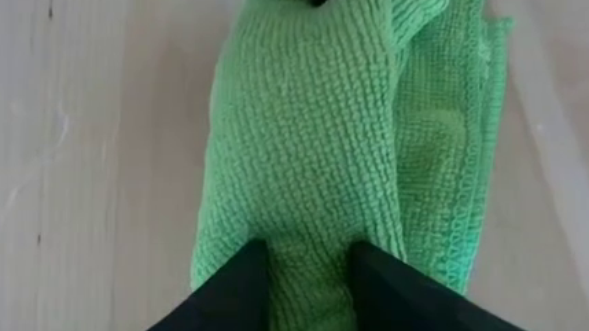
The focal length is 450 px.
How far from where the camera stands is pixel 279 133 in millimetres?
103

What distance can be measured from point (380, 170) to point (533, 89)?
0.08 m

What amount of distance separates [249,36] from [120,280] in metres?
0.07

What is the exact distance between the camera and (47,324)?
0.11 m

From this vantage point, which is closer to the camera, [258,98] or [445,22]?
[258,98]

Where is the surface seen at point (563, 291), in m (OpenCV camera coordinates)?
(0.074, 0.035, 0.126)

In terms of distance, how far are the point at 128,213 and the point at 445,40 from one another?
10.6 cm

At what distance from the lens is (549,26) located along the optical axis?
0.16 m

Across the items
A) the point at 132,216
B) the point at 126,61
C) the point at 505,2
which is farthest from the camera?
the point at 505,2

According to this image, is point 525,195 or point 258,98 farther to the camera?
point 525,195

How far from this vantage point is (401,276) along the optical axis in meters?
0.09

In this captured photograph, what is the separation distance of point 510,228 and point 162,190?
0.10 meters

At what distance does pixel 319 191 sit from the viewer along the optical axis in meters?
0.10

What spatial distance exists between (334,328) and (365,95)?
0.05 m

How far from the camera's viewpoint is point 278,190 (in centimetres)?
10.0

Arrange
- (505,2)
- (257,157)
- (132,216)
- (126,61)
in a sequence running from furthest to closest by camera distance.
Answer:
1. (505,2)
2. (126,61)
3. (132,216)
4. (257,157)

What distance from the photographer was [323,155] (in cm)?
10.1

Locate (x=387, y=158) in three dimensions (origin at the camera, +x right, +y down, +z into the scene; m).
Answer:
(0.021, -0.001, 0.104)

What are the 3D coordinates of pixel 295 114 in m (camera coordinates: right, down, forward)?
(0.000, -0.012, 0.104)

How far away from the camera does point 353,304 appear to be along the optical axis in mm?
99

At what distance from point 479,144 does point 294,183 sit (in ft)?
0.21

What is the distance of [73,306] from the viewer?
4.40 inches

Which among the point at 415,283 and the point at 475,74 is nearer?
the point at 415,283
